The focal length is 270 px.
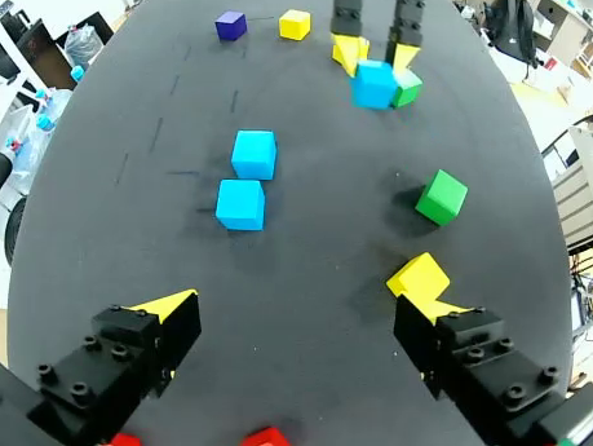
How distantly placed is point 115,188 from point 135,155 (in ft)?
0.132

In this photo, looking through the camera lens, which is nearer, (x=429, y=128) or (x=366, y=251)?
(x=366, y=251)

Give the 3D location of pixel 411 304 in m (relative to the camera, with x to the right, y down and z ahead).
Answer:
(0.041, 0.030, 0.089)

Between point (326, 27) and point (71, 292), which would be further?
point (326, 27)

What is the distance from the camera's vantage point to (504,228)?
0.209m

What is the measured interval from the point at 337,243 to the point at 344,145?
9.3 cm

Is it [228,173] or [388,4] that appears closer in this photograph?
[228,173]

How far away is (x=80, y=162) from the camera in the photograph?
9.73 inches

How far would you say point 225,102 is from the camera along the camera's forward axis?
262mm

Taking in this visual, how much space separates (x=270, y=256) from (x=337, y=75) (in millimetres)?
211

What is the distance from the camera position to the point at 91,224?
22.1cm

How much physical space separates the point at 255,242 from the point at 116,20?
120.83 inches

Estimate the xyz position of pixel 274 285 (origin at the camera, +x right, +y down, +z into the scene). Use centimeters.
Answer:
(-1.7, 4.7, 20.3)

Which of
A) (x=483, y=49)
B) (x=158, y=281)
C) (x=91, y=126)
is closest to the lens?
(x=158, y=281)

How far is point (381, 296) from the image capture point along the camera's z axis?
19.8 cm

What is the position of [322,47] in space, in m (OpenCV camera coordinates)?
(0.033, -0.219, 0.289)

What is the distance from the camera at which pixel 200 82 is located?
10.84 inches

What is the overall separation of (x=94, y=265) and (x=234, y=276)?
14.5 cm

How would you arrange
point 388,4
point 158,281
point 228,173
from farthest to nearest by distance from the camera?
point 388,4, point 228,173, point 158,281

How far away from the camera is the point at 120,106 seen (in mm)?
272

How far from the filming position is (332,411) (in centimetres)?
16.9

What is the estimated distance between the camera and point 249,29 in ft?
1.015

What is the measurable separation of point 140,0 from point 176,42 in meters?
2.909
